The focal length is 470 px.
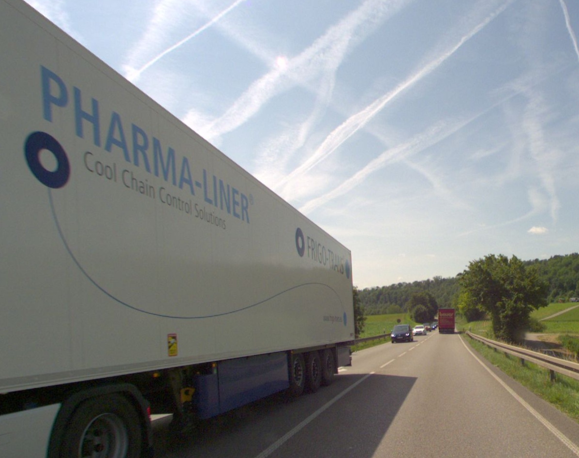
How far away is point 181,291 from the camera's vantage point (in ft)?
19.9

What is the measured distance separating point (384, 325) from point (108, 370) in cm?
4793

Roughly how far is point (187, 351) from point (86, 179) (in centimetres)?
216

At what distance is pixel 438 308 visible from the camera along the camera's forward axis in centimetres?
6749

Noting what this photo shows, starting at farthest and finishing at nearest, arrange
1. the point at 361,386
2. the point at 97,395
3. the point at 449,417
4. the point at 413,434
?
the point at 361,386, the point at 449,417, the point at 413,434, the point at 97,395

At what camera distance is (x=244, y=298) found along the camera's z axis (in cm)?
767

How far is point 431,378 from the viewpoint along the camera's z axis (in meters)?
12.3

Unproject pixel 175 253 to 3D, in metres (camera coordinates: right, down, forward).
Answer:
(-1.23, 0.31, 6.06)

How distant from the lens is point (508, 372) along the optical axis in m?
12.8

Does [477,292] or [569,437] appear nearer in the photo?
[569,437]

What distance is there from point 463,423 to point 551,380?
4724 millimetres

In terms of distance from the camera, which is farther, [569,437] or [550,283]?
[550,283]

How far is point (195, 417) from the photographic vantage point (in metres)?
6.02

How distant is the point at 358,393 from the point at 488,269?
40.2 metres

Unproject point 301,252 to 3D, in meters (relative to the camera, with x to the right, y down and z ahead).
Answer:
(0.32, 0.50, 10.73)

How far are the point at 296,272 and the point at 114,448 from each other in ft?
19.6

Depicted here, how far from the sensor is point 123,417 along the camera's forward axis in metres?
4.85

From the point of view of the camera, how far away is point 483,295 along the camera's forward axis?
4189 centimetres

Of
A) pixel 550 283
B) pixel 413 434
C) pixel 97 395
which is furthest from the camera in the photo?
pixel 550 283

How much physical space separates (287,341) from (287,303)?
73cm

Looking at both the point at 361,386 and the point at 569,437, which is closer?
the point at 569,437

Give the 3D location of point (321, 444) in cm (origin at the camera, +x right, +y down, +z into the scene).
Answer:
(37, 267, 577)

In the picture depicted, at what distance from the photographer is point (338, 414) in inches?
307
